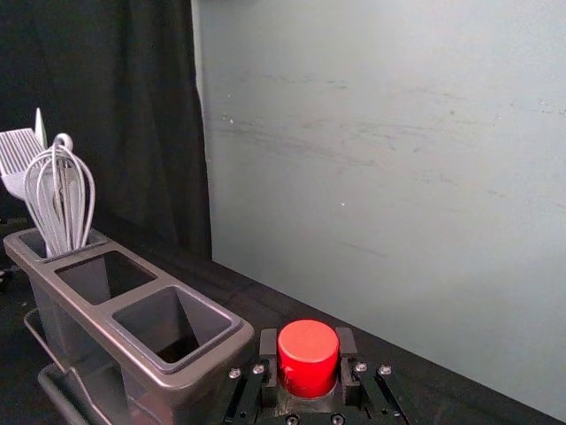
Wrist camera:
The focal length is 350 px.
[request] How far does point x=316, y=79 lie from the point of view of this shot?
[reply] approximately 701 millimetres
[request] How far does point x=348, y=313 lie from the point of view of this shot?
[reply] approximately 830 millimetres
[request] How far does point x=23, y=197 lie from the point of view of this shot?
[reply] approximately 262 millimetres
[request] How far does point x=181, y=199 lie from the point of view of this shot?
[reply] approximately 947 millimetres
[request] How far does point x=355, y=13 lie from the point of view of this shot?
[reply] approximately 620 millimetres
